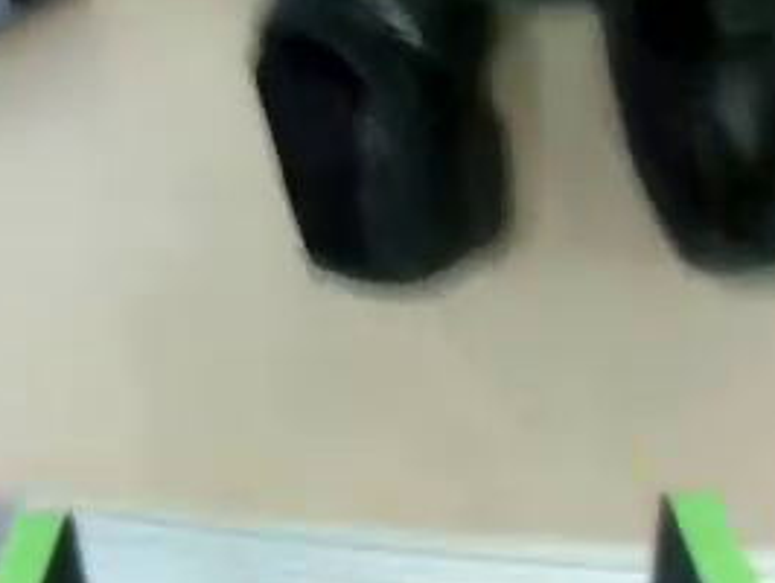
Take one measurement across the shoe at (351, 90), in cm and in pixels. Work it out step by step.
Real size ≈ 10.1 cm
Endpoints: (260, 99), (486, 78)
Apparent size = √((486 − 260)² + (99 − 78)²) = 227 px
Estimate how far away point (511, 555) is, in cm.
68.5
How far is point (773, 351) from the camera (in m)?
0.415
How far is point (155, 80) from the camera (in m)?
0.634
